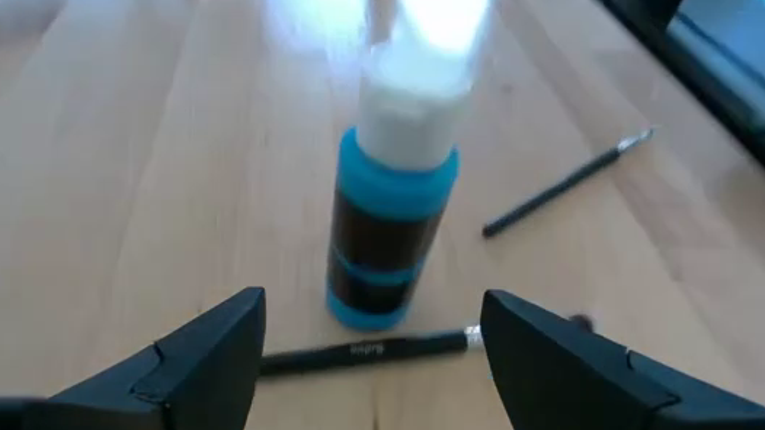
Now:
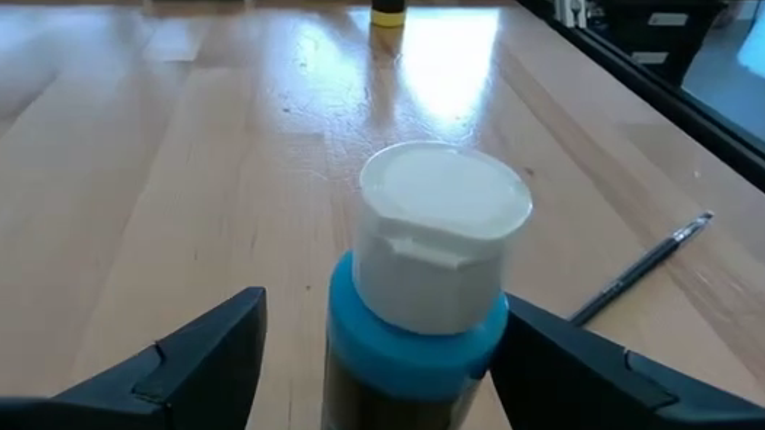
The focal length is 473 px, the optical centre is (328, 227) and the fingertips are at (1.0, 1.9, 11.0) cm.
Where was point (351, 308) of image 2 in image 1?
[349, 161]
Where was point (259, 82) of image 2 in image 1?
[267, 0]
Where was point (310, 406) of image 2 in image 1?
[314, 261]
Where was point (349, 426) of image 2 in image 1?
[348, 249]
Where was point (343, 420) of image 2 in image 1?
[345, 245]
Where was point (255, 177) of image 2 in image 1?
[266, 88]
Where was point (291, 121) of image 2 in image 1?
[297, 38]
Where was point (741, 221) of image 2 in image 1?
[681, 136]
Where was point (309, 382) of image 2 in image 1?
[310, 247]
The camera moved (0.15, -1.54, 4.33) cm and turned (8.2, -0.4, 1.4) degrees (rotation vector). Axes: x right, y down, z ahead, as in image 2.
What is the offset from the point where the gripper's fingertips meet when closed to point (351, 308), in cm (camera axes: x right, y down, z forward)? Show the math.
In image 1: (349, 161)
Lens distortion: small
Without the rotation = (349, 161) rotated by (-8.2, 0.4, -1.4) degrees = (351, 229)
Parallax in y = 229 - 308 = -79 px
Pixels from centre = 229 - 227 = 2 px
Depth = (focal length × move down - pixels from centre × move ahead) / parallax = (473 × (-1.54) - 2 × 4.33) / (-79) = (-728.42 - 8.66) / (-79) = -737.08 / (-79) = 9.3 cm
Right of the camera = (x - centre x) × depth / focal length = (351 - 328) × 9.3 / 473 = 0.5 cm
Down from the camera = (y - centre y) × depth / focal length = (308 - 227) × 9.3 / 473 = 1.6 cm
Offset = (right, down, depth) - fingertips = (0.5, 1.6, 9.3) - (1.0, 1.9, 11.0) = (-0.5, -0.3, -1.7) cm
Would closing now pinch that exact spot? yes
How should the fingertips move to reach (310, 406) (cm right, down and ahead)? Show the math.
In image 1: (314, 261)
Lens distortion: small
Without the rotation = (314, 261) rotated by (-8.2, 0.4, -1.4) degrees = (319, 331)
Parallax in y = 331 - 406 = -75 px
Pixels from centre = 331 - 227 = 104 px
Depth = (focal length × move down - pixels from centre × move ahead) / parallax = (473 × (-1.54) - 104 × 4.33) / (-75) = (-728.42 - 450.32) / (-75) = -1178.74 / (-75) = 15.7 cm
Right of the camera = (x - centre x) × depth / focal length = (310 - 328) × 15.7 / 473 = -0.6 cm
Down from the camera = (y - centre y) × depth / focal length = (406 - 227) × 15.7 / 473 = 5.9 cm
Offset = (right, down, depth) - fingertips = (-0.6, 5.9, 15.7) - (1.0, 1.9, 11.0) = (-1.6, 4.0, 4.7) cm
Would closing now pinch that exact spot? no
